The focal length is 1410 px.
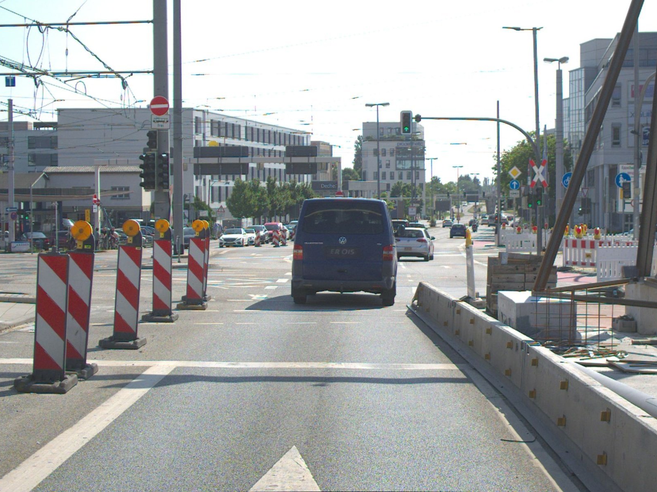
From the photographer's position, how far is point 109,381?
520 inches

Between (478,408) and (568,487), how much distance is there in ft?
11.0

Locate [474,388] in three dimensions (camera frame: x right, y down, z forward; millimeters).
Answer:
(1320, 1290, 12761)

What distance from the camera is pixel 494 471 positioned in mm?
8557

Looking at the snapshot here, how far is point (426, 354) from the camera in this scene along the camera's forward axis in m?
16.0

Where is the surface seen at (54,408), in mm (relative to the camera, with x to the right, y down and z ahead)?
(-2233, 1319, 11492)

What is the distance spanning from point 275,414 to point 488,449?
2228 mm

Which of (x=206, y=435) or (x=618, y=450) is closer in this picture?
(x=618, y=450)

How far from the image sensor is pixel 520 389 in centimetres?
1211

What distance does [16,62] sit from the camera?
42.3 m

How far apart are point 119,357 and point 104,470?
671 centimetres

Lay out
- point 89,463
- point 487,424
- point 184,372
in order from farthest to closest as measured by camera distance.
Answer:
point 184,372 → point 487,424 → point 89,463

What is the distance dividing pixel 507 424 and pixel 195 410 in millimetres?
2468

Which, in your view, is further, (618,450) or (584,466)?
(584,466)

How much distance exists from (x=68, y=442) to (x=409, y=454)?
7.58ft

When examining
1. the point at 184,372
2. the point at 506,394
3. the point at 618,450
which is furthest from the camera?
the point at 184,372

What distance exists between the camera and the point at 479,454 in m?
9.30

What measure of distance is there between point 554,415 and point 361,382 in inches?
135

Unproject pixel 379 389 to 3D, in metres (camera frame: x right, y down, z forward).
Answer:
(0.46, 1.29, 12.72)

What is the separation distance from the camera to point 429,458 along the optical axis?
906 centimetres

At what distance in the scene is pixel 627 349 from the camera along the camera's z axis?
16.9m

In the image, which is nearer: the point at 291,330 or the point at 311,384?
the point at 311,384

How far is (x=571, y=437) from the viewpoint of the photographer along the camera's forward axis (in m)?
9.32
